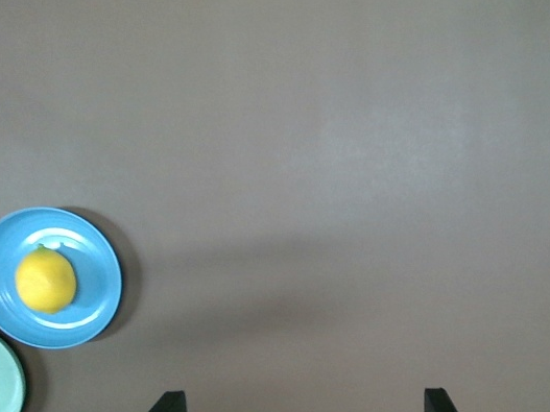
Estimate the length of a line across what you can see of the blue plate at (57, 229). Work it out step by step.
True size: about 19.5 cm
Edge pixels: (59, 210), (59, 347)
Size in the image = 347 - 210 = 137 px
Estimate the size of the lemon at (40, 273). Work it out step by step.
True size: about 7.9 cm
Edge pixels: (27, 255), (63, 306)
Size in the image = sqrt((63 - 27)^2 + (306 - 255)^2) = 62 px
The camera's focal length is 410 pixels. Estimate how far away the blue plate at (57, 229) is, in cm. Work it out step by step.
Distance = focal length * true size / size in the image = 410 * 19.5 / 137 = 58.4 cm
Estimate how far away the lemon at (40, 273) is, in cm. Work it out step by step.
Distance = focal length * true size / size in the image = 410 * 7.9 / 62 = 52.2 cm
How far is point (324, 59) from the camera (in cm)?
53.5
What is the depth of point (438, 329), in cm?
58.5
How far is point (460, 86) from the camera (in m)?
0.540
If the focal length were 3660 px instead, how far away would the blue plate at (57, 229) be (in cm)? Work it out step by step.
Distance = focal length * true size / size in the image = 3660 * 19.5 / 137 = 520.9 cm
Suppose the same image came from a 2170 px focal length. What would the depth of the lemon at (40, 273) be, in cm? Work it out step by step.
Distance = focal length * true size / size in the image = 2170 * 7.9 / 62 = 276.5 cm
